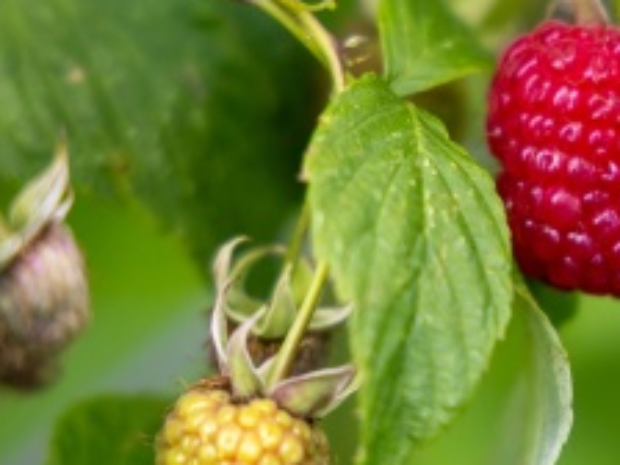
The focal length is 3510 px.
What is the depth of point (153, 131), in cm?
29.2
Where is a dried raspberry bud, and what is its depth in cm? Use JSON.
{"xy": [9, 289], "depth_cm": 27.5}
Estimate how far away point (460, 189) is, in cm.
24.8
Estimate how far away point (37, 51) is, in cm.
29.3
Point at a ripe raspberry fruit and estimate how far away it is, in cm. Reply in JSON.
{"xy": [610, 156], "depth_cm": 26.7}
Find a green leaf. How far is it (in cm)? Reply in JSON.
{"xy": [405, 267], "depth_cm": 24.0}
